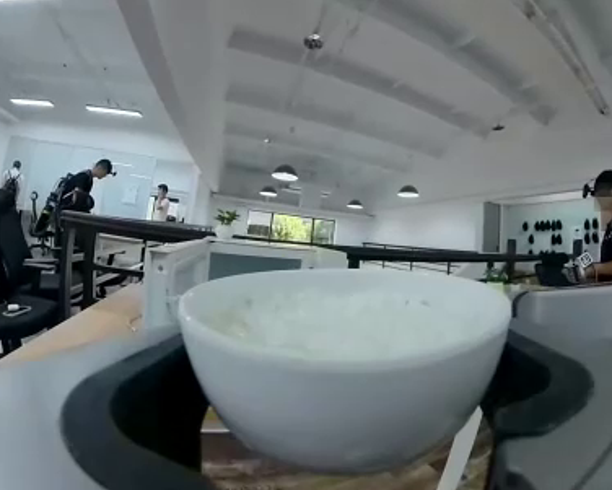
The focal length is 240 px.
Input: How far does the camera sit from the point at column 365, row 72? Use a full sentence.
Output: In camera coordinates, the point at column 365, row 72 has a depth of 10.6 feet.
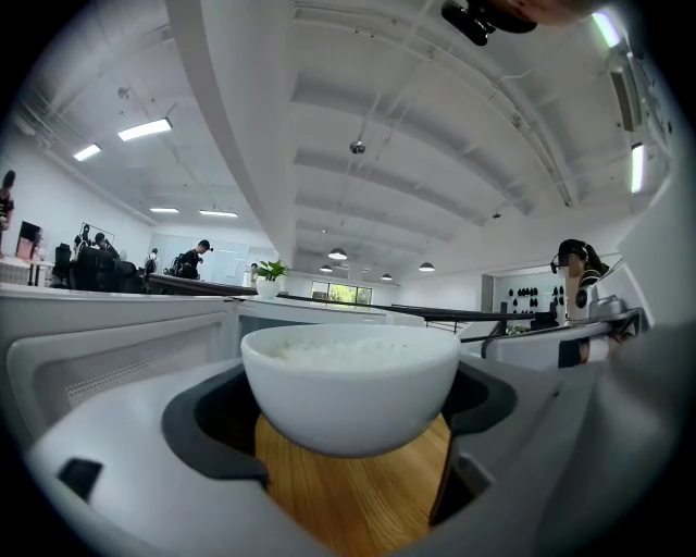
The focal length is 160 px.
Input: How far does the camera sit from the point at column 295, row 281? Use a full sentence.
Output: In camera coordinates, the point at column 295, row 281 has a depth of 18.5 feet.
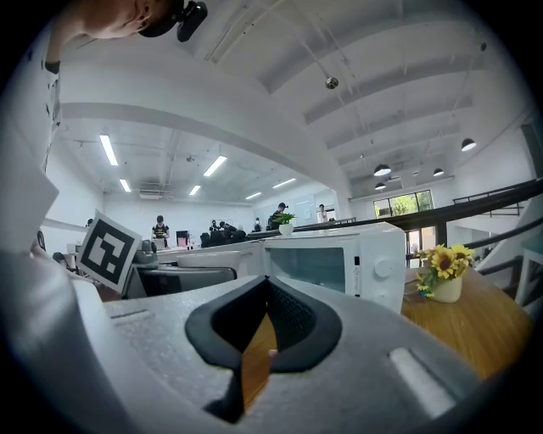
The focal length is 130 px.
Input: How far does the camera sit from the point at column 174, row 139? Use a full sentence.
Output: In camera coordinates, the point at column 174, row 139 has a depth of 8.0 feet.
